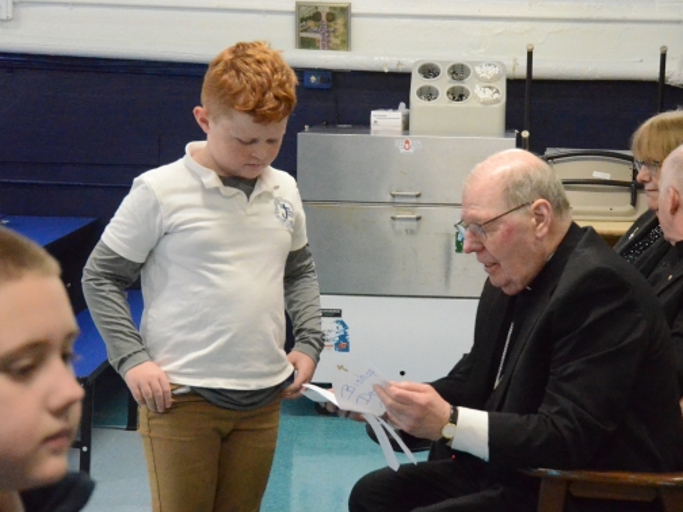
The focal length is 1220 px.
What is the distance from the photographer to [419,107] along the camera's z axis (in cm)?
520

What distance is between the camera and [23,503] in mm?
1146

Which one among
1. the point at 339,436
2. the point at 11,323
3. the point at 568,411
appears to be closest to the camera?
the point at 11,323

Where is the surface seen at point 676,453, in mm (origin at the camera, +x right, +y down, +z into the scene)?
(725, 426, 2583)

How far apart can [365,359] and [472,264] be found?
62 centimetres

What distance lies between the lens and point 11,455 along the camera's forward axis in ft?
3.32

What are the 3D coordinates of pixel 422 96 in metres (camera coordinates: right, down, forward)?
(0.35, -0.68, 5.25)

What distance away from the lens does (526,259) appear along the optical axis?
2.68m

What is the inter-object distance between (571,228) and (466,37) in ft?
10.5

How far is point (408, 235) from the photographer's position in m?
5.20

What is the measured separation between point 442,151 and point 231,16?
1.34 meters

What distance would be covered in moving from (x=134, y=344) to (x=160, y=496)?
34 centimetres

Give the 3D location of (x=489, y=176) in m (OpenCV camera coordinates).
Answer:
(0.32, -0.17, 2.66)

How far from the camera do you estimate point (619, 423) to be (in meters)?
2.51

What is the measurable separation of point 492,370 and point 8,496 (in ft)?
6.30

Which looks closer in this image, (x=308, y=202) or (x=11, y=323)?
(x=11, y=323)

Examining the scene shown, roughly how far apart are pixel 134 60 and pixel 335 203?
1.35 metres

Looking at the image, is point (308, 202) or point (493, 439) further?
point (308, 202)

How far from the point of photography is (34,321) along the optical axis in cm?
103

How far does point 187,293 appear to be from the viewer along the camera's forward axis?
101 inches

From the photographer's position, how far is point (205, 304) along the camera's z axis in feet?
8.41

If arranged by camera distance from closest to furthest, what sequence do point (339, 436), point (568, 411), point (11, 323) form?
point (11, 323) < point (568, 411) < point (339, 436)

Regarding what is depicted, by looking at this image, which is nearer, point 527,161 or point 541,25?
point 527,161
